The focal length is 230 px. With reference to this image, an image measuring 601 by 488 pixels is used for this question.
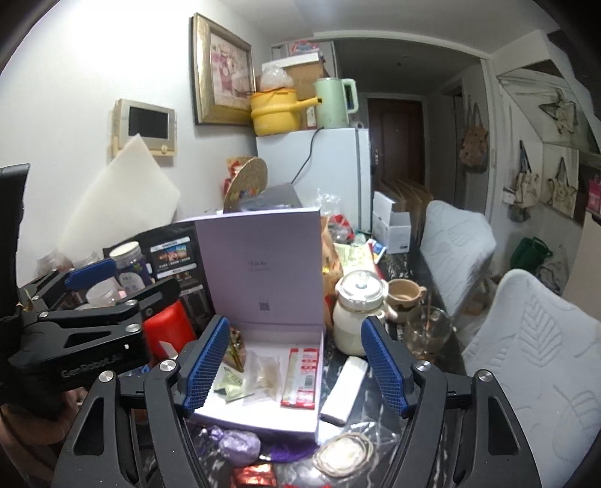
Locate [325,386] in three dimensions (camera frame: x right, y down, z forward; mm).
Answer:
(52, 232, 365)

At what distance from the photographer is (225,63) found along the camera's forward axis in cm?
68.1

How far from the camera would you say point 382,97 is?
282.3 cm

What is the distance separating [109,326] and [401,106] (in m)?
4.04

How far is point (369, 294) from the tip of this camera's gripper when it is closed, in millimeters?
260

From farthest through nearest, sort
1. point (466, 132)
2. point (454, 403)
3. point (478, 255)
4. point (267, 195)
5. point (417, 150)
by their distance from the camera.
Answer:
point (417, 150), point (466, 132), point (267, 195), point (478, 255), point (454, 403)

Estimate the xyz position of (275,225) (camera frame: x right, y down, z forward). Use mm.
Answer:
(-33, -50, 366)

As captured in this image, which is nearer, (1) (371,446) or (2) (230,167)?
(1) (371,446)

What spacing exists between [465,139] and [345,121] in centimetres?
157.0

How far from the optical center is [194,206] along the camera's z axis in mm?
729

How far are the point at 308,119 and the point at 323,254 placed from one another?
95.3cm

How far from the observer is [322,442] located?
264 mm

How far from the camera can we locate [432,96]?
2.38m

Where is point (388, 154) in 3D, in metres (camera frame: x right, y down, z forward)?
(1.494, -1.646, 3.279)

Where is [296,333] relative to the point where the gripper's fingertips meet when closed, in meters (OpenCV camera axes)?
(0.001, 0.119, 0.318)

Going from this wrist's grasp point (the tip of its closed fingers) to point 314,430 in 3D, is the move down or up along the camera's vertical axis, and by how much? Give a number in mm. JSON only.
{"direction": "down", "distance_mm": 193}

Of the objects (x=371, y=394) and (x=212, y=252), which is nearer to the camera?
(x=371, y=394)

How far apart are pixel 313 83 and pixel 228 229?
0.99 metres

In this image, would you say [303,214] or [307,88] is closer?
[303,214]

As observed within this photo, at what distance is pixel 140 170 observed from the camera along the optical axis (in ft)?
1.51

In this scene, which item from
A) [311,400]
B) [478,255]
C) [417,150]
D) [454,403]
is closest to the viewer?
[454,403]

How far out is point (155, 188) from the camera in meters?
0.52

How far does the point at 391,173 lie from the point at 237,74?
3.24 m

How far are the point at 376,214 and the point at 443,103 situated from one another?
2874mm

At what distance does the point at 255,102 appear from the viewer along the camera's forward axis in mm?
853

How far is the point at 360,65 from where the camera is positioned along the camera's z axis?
172.7 cm

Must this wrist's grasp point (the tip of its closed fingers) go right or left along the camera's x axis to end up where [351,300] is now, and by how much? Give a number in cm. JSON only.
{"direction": "right", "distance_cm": 8.8}
